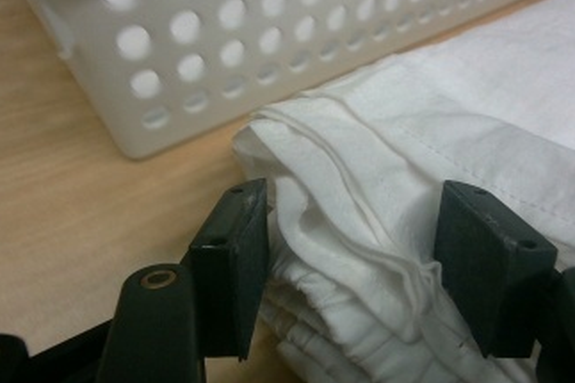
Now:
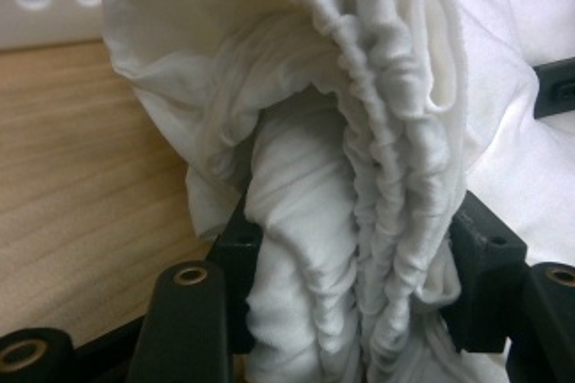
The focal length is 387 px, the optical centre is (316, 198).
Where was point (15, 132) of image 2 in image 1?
[194, 202]
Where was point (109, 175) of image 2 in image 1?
hidden
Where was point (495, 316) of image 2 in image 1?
on the gripper
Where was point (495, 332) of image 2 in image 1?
on the gripper
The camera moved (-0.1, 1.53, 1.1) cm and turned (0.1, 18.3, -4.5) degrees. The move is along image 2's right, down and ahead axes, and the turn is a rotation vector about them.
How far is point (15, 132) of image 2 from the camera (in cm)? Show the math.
Same point in image 1: (194, 202)
Lens distortion: small
Corrected for the turn = (194, 202) rotated by (-0.1, -18.3, 4.5) degrees = (37, 187)
Parallax in y = 187 - 132 = 55 px
Pixels from centre = 187 - 198 = -11 px
Depth = (focal length * move down - pixels from centre * move ahead) / parallax = (387 * 1.53 - (-11) * 1.1) / 55 = (592.11 - (-12.1)) / 55 = 604.21 / 55 = 11.0 cm
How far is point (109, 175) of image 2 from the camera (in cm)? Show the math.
Same point in image 1: hidden, so can't triangulate
Depth by eye ~ 11.5 cm
